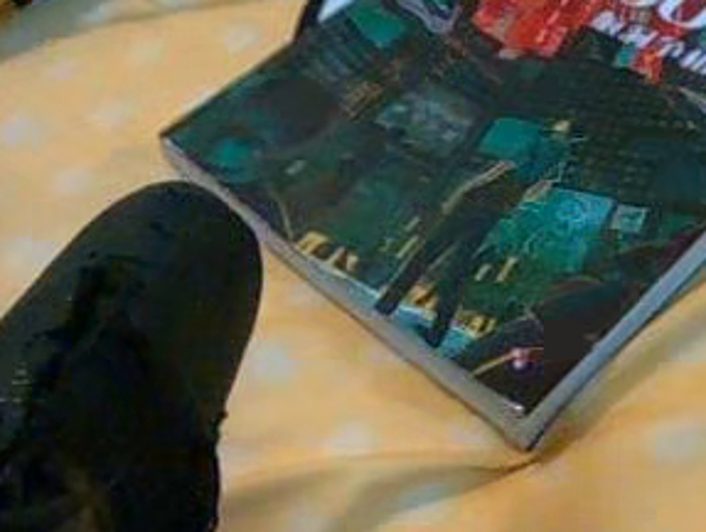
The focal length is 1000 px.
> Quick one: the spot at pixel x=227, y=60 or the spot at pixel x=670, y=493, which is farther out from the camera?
the spot at pixel x=227, y=60
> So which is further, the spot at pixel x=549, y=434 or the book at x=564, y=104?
the book at x=564, y=104
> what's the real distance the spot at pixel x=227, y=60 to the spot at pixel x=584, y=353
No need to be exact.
around 152 mm
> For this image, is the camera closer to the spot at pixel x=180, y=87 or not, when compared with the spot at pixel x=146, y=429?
no
